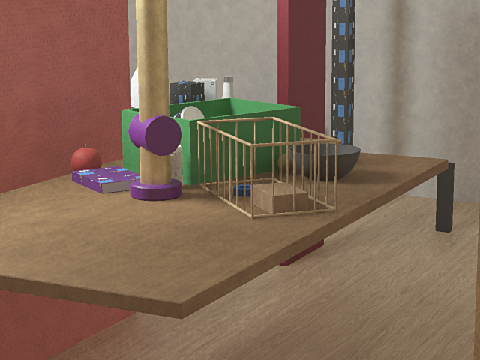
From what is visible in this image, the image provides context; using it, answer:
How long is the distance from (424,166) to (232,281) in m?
1.213

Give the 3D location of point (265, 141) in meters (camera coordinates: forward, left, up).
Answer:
(3.002, -0.071, 0.106)

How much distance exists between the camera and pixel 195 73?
634.2 centimetres

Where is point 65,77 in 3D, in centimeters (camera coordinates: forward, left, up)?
(335.7, 53.5, 31.4)

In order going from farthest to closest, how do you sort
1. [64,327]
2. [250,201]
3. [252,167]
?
[64,327], [250,201], [252,167]

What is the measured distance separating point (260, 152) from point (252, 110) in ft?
0.834

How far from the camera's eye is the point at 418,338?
3.559 m

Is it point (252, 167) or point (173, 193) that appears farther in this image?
point (173, 193)

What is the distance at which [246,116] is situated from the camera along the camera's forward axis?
294.1 cm

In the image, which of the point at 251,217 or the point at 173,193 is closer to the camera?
the point at 251,217

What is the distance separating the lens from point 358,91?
5.800 m

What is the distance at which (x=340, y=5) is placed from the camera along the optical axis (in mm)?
5100

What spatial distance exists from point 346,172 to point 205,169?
385 mm

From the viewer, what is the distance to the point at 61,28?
331.6 centimetres

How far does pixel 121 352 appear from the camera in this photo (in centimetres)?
344.2

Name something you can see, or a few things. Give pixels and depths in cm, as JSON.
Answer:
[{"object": "bowl", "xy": [343, 160], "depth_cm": 283.9}, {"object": "box", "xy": [280, 198], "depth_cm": 250.4}]

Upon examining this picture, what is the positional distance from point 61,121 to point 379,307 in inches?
52.43

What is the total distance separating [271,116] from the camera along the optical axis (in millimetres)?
3002
